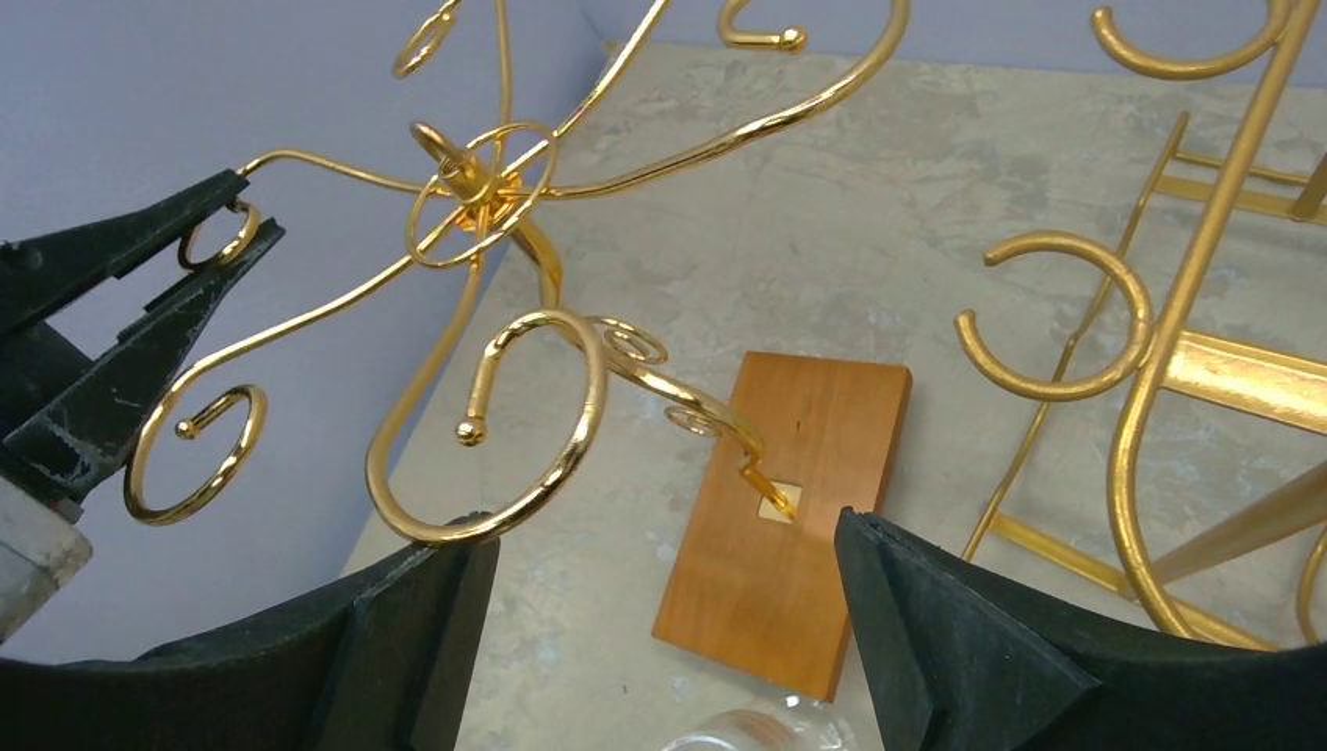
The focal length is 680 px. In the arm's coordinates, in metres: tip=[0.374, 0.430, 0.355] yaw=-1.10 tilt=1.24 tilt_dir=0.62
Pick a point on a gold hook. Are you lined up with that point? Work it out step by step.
Gold hook: at (1130, 360)
Spot straight below the gripper: (884, 611)
Offset right in the picture: about 0.092 m
Offset up in the picture: about 0.019 m
Picture right, in the arm's axes = (cos(yaw), sin(yaw)) = (cos(-1.10), sin(-1.10)) = (0.454, -0.891)
Picture up, in the arm's axes = (-sin(yaw), cos(yaw)) = (0.891, 0.454)
Move = offset right * picture right + offset up * picture up = 0.092 * (0.454, -0.891) + 0.019 * (0.891, 0.454) = (0.059, -0.073) m
New position = tip + move = (0.374, 0.430) + (0.059, -0.073) = (0.433, 0.357) m
Length of the move = sqrt(0.059^2 + (-0.073)^2) = 0.094 m
Lined up (within 0.02 m)? 0.094 >= 0.02, so no
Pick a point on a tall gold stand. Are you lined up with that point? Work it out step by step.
Tall gold stand: at (1232, 374)
Spot straight below the gripper: (884, 611)
Offset right in the picture: about 0.107 m
Offset up in the picture: about 0.014 m
Picture right, in the arm's axes = (cos(yaw), sin(yaw)) = (cos(-1.10), sin(-1.10)) = (0.454, -0.891)
Picture up, in the arm's axes = (-sin(yaw), cos(yaw)) = (0.891, 0.454)
Move = offset right * picture right + offset up * picture up = 0.107 * (0.454, -0.891) + 0.014 * (0.891, 0.454) = (0.061, -0.089) m
New position = tip + move = (0.374, 0.430) + (0.061, -0.089) = (0.435, 0.341) m
Length of the move = sqrt(0.061^2 + (-0.089)^2) = 0.108 m
Lined up (within 0.02 m)? 0.108 >= 0.02, so no
